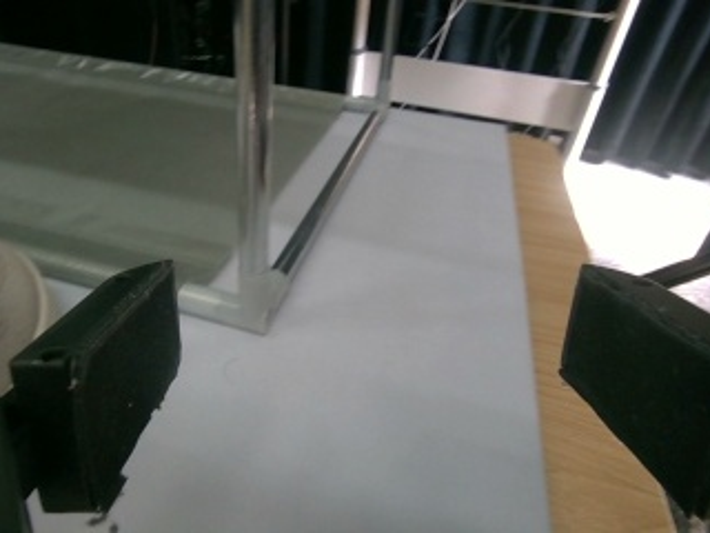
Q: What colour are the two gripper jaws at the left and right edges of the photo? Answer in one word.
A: Black
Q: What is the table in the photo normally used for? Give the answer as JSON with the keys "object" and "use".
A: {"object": "table", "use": "holding things on a flat, raised surface"}
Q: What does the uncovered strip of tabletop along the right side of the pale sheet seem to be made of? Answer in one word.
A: Wood
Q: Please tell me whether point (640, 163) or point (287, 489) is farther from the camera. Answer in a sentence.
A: That would be point (640, 163).
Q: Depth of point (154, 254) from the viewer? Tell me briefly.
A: Approximately 20.6 cm.
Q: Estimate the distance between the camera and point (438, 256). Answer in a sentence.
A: Its depth is about 23.4 cm.
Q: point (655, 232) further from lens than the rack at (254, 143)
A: Yes
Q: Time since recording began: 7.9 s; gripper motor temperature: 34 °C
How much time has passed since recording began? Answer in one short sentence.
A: It has been 7.9 s since recording began.
